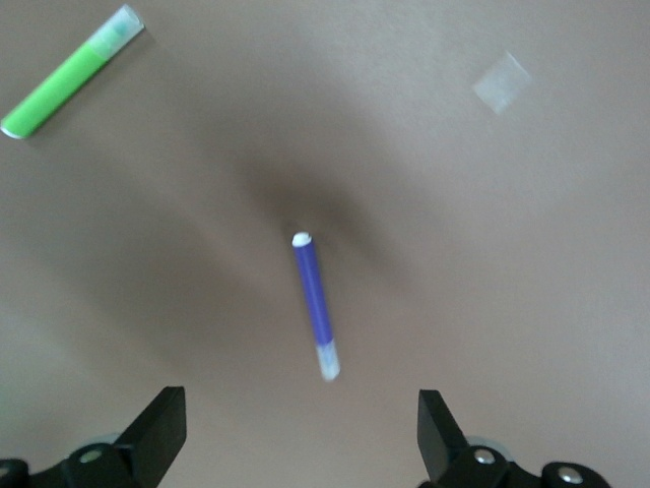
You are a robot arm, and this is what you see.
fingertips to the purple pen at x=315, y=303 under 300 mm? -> Yes.
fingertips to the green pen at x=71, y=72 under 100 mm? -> No.
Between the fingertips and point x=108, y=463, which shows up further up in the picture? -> The fingertips.
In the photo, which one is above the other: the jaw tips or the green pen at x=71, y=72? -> The green pen at x=71, y=72.
